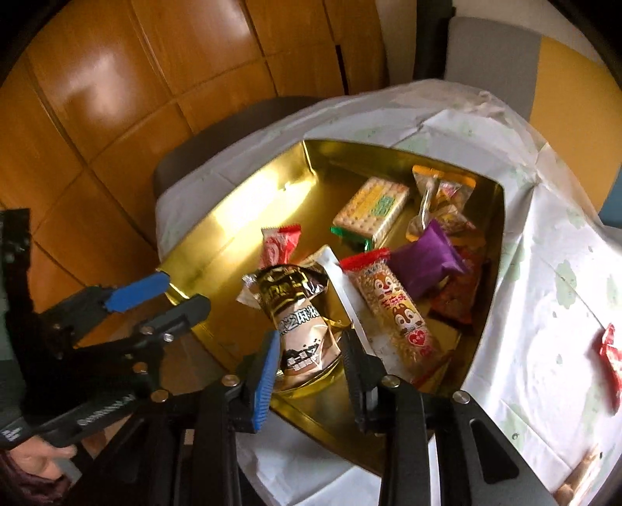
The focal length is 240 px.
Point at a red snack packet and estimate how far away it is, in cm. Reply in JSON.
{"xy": [279, 241], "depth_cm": 24.1}
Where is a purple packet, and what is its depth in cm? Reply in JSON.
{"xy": [424, 262], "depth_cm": 17.6}
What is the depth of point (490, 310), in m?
0.119
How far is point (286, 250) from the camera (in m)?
0.234
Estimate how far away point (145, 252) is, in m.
0.853
